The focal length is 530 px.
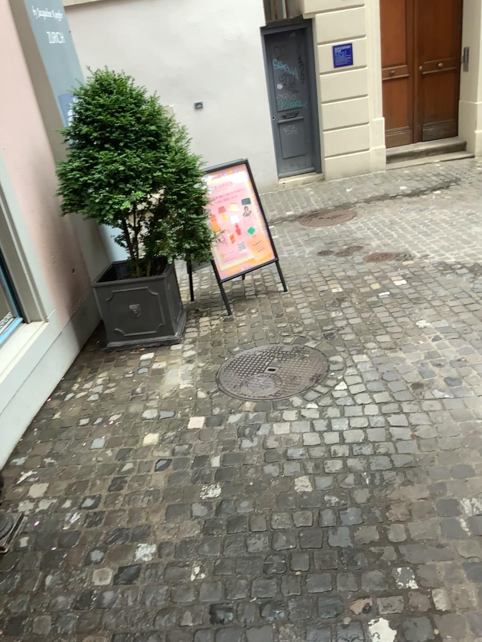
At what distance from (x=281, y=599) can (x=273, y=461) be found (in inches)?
28.8

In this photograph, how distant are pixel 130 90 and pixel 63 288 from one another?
146 centimetres

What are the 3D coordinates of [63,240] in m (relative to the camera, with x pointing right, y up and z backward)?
(-1.30, 0.54, -3.93)

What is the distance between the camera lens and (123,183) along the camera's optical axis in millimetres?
3559

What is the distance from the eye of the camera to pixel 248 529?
2252 mm

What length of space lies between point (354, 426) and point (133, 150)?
7.25ft

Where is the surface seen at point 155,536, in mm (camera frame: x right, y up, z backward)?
(-363, -960, -2295)

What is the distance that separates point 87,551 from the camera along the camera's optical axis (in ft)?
7.45

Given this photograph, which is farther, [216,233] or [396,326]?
[216,233]

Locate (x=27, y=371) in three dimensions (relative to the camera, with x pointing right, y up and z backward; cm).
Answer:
(-130, -35, -325)

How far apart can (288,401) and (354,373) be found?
0.45m

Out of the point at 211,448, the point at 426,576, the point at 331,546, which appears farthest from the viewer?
the point at 211,448

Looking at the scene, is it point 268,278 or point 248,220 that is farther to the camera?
point 268,278

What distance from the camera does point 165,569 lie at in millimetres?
2137

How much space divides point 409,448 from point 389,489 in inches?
10.9

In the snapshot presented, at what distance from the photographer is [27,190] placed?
3469mm

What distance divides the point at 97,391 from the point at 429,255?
316cm

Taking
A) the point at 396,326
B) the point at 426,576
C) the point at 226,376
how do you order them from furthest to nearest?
1. the point at 396,326
2. the point at 226,376
3. the point at 426,576

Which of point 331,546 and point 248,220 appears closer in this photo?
point 331,546

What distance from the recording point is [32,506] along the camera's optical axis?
2.56m

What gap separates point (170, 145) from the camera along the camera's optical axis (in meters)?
3.59

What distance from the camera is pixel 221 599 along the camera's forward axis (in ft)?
6.50

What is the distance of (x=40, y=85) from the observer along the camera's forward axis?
12.2ft
